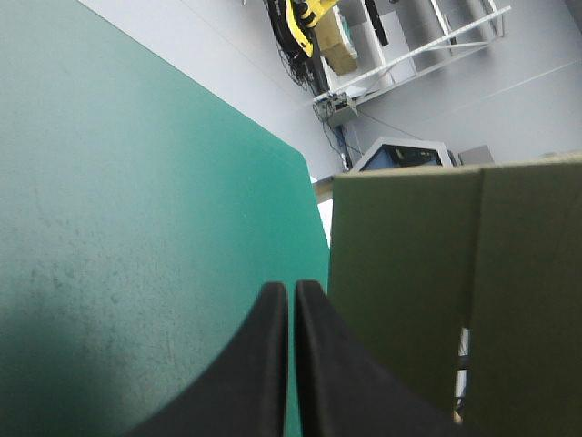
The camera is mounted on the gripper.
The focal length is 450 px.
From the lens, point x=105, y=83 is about 19.3 inches away.
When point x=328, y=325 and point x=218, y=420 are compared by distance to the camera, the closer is point x=218, y=420.
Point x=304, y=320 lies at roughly 3.7 inches from the camera.
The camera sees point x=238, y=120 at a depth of 30.7 inches.
